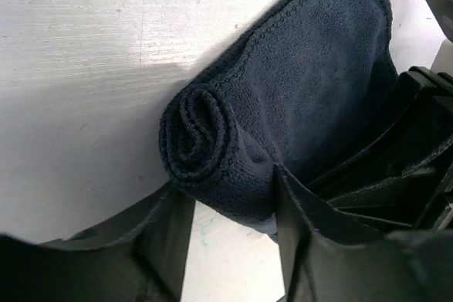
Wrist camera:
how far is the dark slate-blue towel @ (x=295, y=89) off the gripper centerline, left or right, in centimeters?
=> right: 3.2 centimeters
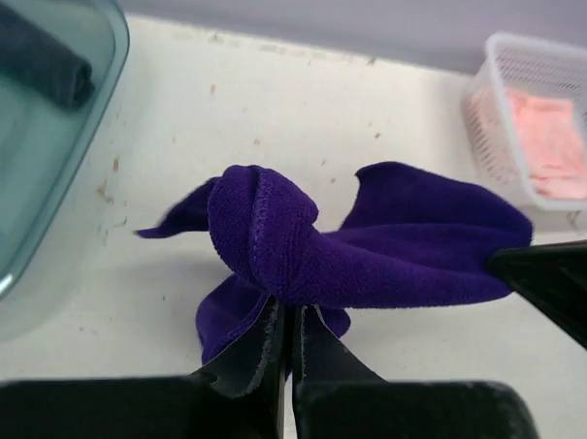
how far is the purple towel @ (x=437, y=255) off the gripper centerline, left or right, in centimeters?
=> right: 7.3 centimeters
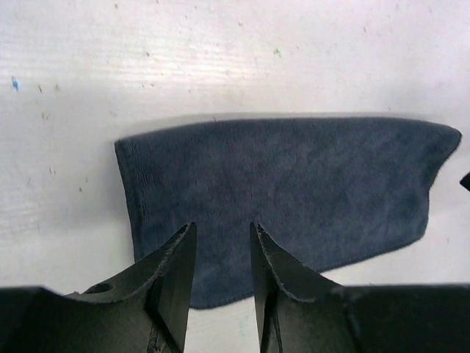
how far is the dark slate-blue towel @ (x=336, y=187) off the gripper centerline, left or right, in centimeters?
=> right: 9.5 centimeters
